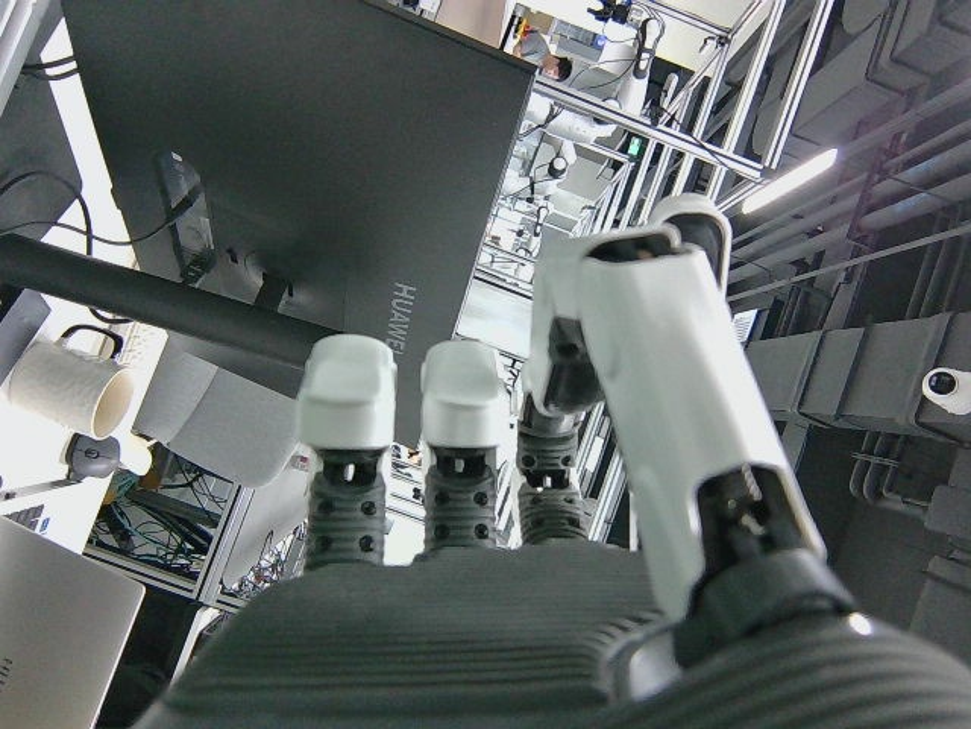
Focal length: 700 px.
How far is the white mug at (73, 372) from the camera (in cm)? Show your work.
Actual span: about 11.8 cm
Opposite edges: (26, 351), (131, 398)
Span in pixels = sqrt((131 - 26)^2 + (398 - 351)^2) = 115 px
Distance = focal length * actual span / span in pixels = 700 * 11.8 / 115 = 71.8 cm
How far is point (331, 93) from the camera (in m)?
0.449
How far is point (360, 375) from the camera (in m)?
0.170
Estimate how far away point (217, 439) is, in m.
1.612
